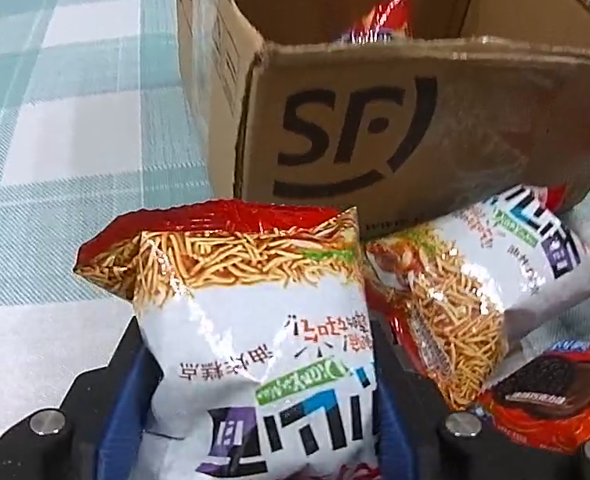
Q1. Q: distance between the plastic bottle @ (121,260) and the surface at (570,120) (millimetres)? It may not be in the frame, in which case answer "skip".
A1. skip

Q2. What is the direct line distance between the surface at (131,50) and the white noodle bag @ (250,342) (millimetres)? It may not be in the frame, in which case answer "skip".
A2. The distance is about 320 millimeters.

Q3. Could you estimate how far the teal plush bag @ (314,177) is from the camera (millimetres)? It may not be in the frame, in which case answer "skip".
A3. skip

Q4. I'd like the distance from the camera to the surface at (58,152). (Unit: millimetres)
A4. Estimated at 262 millimeters.

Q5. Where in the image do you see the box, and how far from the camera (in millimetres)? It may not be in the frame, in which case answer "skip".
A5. (418,122), 173 millimeters

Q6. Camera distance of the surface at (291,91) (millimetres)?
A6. Roughly 147 millimeters from the viewpoint.

